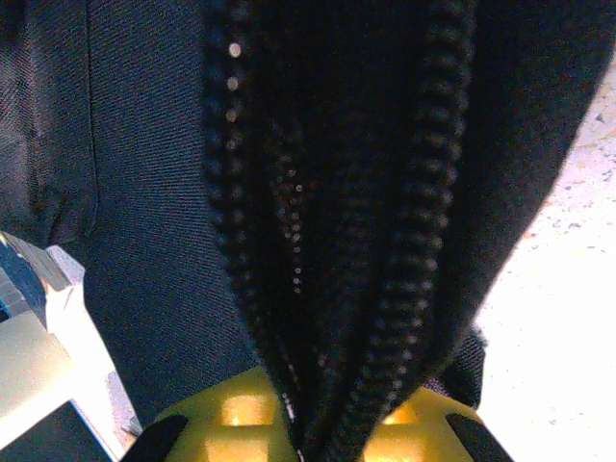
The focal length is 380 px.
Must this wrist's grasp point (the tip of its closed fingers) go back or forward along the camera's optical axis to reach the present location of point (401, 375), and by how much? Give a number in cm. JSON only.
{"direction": "back", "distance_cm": 2.7}

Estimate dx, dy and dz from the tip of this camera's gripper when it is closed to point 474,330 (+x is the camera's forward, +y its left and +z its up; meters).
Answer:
(0.040, -0.057, 0.001)

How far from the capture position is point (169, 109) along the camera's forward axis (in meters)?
0.162

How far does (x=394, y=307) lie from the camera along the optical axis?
63 millimetres

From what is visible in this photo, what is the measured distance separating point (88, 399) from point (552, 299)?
0.570 meters

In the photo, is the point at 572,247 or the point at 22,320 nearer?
the point at 572,247

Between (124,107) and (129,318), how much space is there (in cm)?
12.1

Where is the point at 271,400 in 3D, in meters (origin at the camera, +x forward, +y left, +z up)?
(0.074, 0.007, -0.033)

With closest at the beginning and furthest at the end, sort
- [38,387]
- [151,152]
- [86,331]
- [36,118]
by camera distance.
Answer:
1. [151,152]
2. [36,118]
3. [86,331]
4. [38,387]

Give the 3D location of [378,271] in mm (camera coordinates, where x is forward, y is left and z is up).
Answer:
(64, -12, -6)

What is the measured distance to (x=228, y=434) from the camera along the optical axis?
0.062 m

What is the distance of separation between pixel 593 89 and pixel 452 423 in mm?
78

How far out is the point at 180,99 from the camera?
0.157 m

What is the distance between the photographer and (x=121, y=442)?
0.483 metres

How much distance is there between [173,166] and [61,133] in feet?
0.268

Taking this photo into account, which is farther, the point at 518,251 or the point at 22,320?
the point at 22,320

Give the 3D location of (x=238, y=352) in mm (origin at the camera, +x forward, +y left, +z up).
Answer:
(180, 34, -56)

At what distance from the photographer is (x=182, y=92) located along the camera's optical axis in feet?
0.508

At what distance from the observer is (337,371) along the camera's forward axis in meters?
0.068

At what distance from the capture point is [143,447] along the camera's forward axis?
0.186 feet

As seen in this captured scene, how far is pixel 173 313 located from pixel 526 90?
0.605 ft

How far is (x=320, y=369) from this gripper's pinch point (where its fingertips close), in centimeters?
2.4

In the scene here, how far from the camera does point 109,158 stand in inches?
7.76

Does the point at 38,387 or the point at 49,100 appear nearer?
the point at 49,100

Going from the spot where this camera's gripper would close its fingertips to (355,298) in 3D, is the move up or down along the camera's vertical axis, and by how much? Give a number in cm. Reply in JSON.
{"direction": "up", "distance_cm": 2.3}

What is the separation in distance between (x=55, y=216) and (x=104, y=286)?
0.051m

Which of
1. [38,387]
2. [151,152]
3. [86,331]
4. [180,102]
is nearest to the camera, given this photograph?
[180,102]
